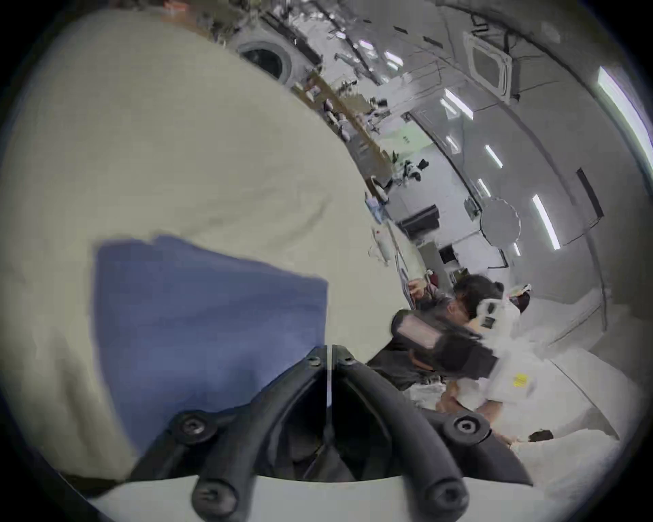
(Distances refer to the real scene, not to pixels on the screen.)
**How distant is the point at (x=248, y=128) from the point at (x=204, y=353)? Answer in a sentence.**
I get 37 cm.

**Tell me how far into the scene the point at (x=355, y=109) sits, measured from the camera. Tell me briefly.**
Estimated at 150 cm.

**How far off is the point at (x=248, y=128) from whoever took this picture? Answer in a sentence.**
The depth is 29 cm.

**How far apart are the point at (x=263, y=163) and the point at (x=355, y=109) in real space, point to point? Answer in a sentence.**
That's roughly 183 cm.

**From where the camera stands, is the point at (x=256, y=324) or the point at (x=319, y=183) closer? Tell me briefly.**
Should be the point at (x=256, y=324).

